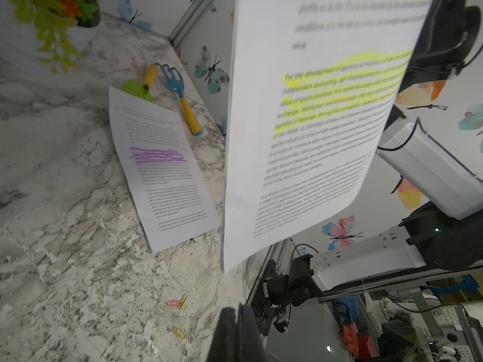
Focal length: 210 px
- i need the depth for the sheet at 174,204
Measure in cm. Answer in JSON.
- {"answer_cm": 44.9}
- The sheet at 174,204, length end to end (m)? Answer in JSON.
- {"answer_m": 0.300}
